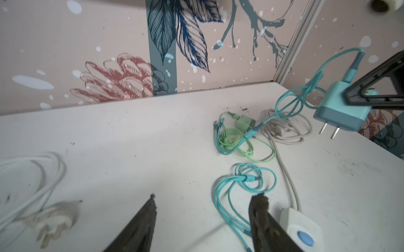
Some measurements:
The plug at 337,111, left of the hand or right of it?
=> right
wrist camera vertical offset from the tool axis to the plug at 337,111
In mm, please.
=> up by 25 millimeters
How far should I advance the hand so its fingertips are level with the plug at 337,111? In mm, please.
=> 90 millimeters
